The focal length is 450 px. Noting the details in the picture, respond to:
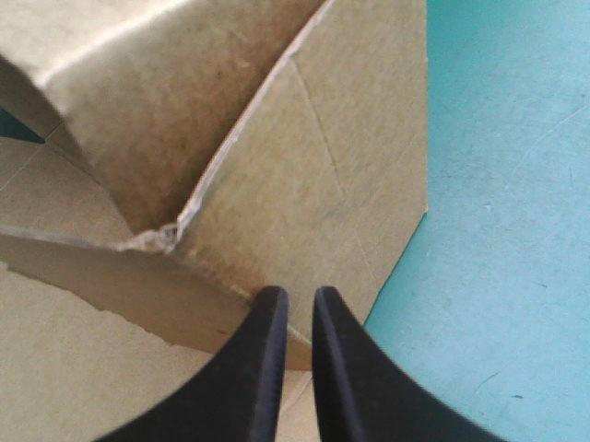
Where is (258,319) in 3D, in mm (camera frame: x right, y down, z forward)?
(-8, 26, 97)

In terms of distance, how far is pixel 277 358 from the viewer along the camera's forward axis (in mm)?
93

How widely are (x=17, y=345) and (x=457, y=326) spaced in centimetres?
25.8

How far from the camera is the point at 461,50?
12.01 inches

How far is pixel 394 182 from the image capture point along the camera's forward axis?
0.625 feet

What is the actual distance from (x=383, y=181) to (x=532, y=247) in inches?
4.46

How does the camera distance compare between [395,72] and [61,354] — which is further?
[61,354]

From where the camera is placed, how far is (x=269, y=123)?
10.1 centimetres

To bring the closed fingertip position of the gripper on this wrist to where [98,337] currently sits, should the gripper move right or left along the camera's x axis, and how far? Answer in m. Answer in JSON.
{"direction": "left", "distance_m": 0.117}

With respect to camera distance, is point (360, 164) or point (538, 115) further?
point (538, 115)

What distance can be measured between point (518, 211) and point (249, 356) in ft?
0.697

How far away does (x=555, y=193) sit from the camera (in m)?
0.249

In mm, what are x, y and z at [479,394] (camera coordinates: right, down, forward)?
(88, 92, 217)

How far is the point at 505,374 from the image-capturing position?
218 millimetres

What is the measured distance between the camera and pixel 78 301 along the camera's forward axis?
284 mm

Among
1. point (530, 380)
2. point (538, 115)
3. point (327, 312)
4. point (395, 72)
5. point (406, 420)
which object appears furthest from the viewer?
point (538, 115)

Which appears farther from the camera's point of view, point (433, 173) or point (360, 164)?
point (433, 173)

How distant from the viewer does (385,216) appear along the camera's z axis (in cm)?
20.0

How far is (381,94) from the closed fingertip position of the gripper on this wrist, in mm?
73

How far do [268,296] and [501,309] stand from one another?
0.167 m

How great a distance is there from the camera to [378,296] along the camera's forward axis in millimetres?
247

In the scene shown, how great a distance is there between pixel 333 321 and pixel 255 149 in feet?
0.134

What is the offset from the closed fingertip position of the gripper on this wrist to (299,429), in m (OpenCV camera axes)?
(0.001, 0.081, 0.103)

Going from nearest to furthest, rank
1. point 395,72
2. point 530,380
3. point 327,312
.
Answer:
point 327,312 → point 395,72 → point 530,380

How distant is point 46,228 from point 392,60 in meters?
0.272

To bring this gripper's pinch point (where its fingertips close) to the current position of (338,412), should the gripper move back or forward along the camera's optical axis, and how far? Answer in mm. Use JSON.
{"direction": "back", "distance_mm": 53}

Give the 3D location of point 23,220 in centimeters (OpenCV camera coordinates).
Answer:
(-19.0, 1.5, 32.3)
